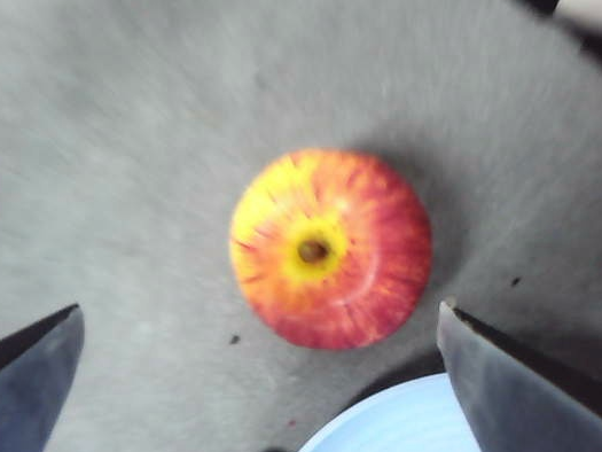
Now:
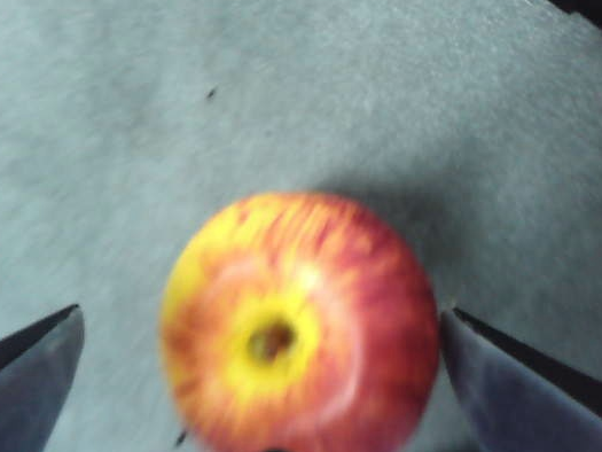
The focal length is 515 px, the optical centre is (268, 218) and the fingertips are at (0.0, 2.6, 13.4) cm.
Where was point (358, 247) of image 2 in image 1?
[377, 185]
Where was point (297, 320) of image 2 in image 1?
[333, 233]
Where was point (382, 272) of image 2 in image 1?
[393, 202]
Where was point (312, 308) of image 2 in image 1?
[344, 225]
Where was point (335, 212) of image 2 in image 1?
[361, 161]
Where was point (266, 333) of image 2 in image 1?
[311, 242]
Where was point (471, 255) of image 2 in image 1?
[462, 203]
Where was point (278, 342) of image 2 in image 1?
[318, 249]
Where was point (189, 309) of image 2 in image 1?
[256, 225]
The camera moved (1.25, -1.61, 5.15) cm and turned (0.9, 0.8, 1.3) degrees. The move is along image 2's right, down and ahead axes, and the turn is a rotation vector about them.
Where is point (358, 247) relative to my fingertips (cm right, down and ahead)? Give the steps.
Match in image 1: (377, 185)
Lens distortion: small
Without the rotation = (377, 185) rotated by (-0.9, -0.8, -1.3) degrees = (369, 191)
Disparity in y = 191 - 247 = -56 px
Pixels from centre = 191 - 218 = -27 px
Depth = (focal length · move down - pixels from centre · move ahead) / disparity = (515 · (-1.61) - (-27) · 5.15) / (-56) = (-829.15 - (-139.05)) / (-56) = -690.1 / (-56) = 12.3 cm
Right of the camera = (x - centre x) · depth / focal length = (358 - 268) · 12.3 / 515 = 2.1 cm
Down from the camera = (y - centre y) · depth / focal length = (247 - 218) · 12.3 / 515 = 0.7 cm
From the fingertips = (right, down, depth) - fingertips = (2.1, 0.7, 12.3) - (0.0, 2.6, 13.4) = (2.1, -1.9, -1.1) cm
Between the fingers? no
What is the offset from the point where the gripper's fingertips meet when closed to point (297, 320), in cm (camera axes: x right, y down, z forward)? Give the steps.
Match in image 1: (333, 233)
Lens distortion: small
Without the rotation = (333, 233) rotated by (-0.9, -0.8, -1.3) degrees = (326, 240)
Disparity in y = 240 - 320 = -80 px
Pixels from centre = 240 - 218 = 22 px
Depth = (focal length · move down - pixels from centre · move ahead) / disparity = (515 · (-1.61) - 22 · 5.15) / (-80) = (-829.15 - 113.3) / (-80) = -942.45 / (-80) = 11.8 cm
Right of the camera = (x - centre x) · depth / focal length = (297 - 268) · 11.8 / 515 = 0.7 cm
Down from the camera = (y - centre y) · depth / focal length = (320 - 218) · 11.8 / 515 = 2.3 cm
From the fingertips = (right, down, depth) - fingertips = (0.7, 2.3, 11.8) - (0.0, 2.6, 13.4) = (0.7, -0.3, -1.6) cm
Between the fingers? yes
